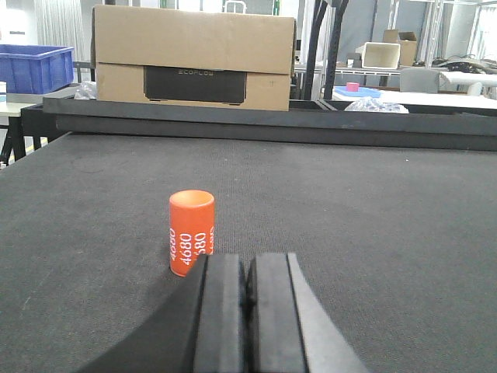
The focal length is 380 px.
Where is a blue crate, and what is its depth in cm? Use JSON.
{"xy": [35, 67], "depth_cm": 130.7}
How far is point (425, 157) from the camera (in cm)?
85.9
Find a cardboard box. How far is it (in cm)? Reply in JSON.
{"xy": [193, 58], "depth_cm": 86.7}
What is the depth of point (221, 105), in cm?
89.6
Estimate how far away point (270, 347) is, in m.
0.074
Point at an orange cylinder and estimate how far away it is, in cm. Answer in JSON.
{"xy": [192, 231], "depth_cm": 37.6}
